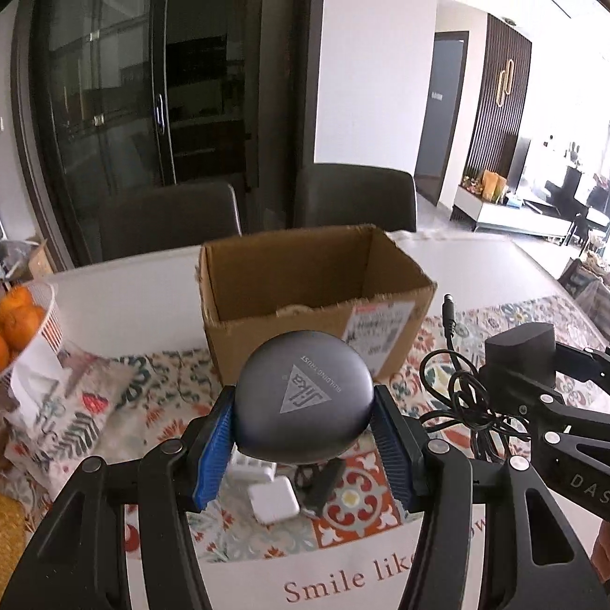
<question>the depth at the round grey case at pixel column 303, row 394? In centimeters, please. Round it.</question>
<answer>It's 10 cm away.</answer>
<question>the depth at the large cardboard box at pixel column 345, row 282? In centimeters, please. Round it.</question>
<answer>It's 43 cm away.</answer>
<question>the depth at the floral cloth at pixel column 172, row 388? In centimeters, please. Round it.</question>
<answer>It's 36 cm away.</answer>
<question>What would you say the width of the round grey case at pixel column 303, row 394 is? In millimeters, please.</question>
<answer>51 mm</answer>
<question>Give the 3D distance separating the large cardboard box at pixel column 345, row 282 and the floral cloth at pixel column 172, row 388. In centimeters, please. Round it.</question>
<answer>Estimated: 29 cm.</answer>
